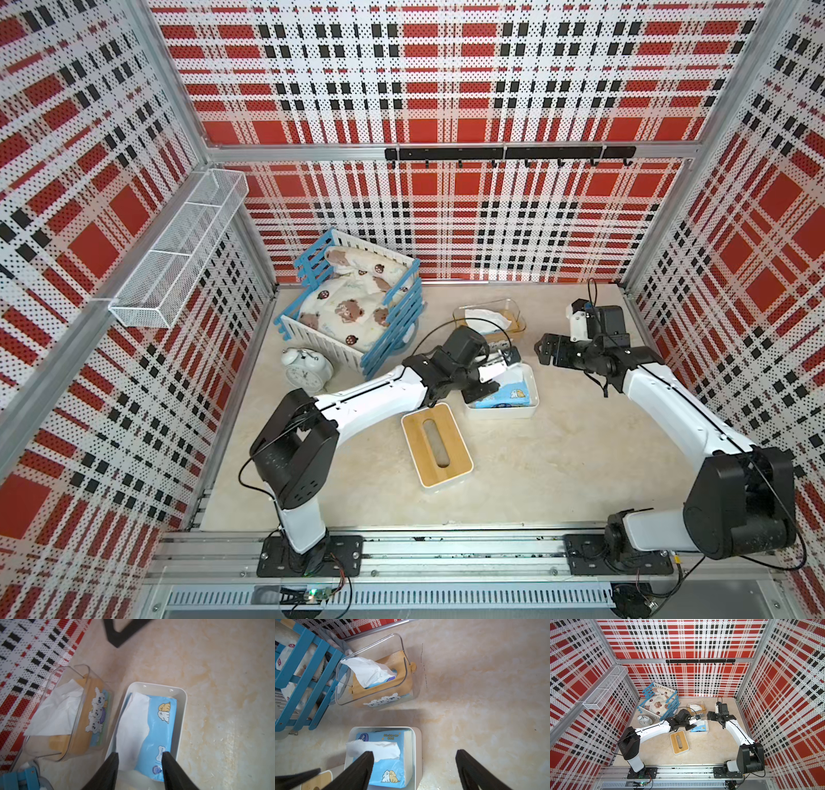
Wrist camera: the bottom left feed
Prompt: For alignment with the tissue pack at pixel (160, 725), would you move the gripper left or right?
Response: Right

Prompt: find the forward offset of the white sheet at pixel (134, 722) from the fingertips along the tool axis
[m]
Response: Around 0.081 meters

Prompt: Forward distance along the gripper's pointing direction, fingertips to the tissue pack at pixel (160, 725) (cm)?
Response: Around 7.6 centimeters

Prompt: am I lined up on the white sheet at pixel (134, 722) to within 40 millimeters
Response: Yes

